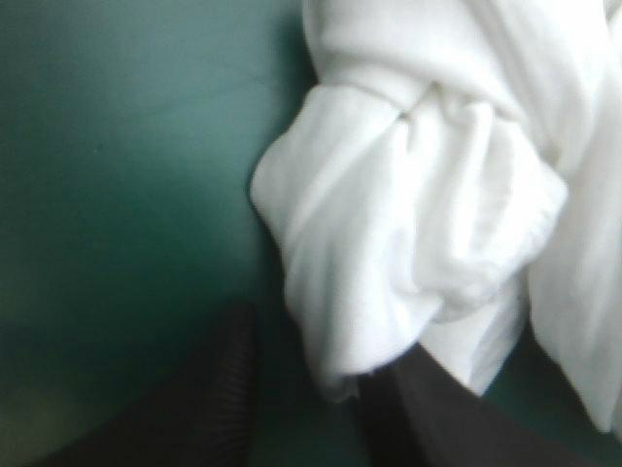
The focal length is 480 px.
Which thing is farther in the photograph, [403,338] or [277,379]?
[277,379]

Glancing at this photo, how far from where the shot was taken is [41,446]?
10.4 cm

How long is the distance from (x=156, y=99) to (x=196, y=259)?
0.04 metres

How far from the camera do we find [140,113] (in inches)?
4.23

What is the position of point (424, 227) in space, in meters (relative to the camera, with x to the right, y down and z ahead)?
(0.021, 0.003, 0.085)

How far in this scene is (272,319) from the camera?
0.12 meters

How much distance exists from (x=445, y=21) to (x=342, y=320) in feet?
0.20

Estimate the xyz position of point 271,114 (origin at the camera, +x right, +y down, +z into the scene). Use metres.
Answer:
(-0.009, -0.023, 0.115)

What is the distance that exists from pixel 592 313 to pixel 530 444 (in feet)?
0.14

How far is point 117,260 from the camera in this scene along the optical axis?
10.7 cm

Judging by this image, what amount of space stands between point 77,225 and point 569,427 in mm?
151

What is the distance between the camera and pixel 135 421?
0.225 feet

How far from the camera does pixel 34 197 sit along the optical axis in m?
0.10

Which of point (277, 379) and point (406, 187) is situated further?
point (277, 379)

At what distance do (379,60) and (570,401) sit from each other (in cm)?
12.4

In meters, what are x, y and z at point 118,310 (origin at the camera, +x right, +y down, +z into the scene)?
(-0.042, 0.023, 0.108)

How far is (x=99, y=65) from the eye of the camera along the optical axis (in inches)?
4.12

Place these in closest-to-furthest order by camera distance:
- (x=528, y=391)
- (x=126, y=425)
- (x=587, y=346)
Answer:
(x=126, y=425), (x=587, y=346), (x=528, y=391)

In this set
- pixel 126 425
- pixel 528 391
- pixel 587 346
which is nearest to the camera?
pixel 126 425

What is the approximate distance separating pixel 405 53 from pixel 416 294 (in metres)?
0.04

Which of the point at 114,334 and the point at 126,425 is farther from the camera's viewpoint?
the point at 114,334

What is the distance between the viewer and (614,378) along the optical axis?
0.09 meters

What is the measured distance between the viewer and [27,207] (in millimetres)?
102
